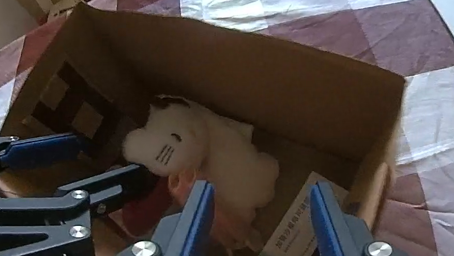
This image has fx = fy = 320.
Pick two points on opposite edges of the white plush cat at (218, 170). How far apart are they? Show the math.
True size ≈ 12.5 cm
Edge pixels: (150, 107), (260, 208)
Size in the image = √((260 - 150)² + (208 - 107)²) = 149 px
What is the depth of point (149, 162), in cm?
21.6
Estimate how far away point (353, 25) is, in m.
0.354
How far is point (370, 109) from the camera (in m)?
0.171
